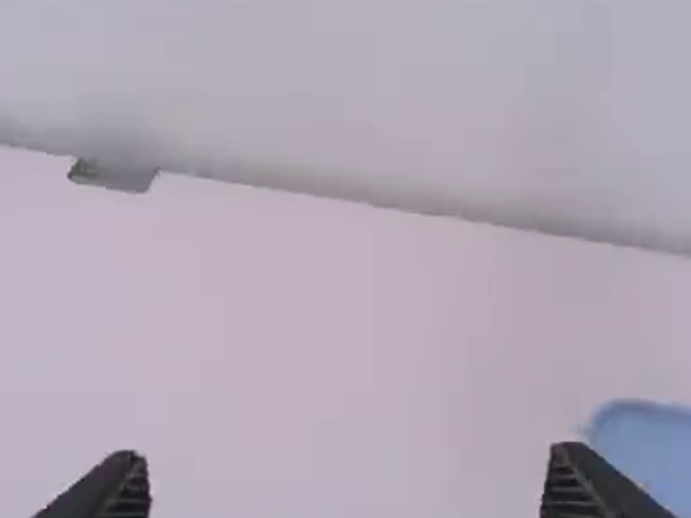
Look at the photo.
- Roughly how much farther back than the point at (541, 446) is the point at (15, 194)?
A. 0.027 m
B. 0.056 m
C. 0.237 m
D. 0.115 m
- D
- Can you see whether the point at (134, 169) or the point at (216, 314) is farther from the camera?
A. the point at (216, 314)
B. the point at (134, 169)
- B
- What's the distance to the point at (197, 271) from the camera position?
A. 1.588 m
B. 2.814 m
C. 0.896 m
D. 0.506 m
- D
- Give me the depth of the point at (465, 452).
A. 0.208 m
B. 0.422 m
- B
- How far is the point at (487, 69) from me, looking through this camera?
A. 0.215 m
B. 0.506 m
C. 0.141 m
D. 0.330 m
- B
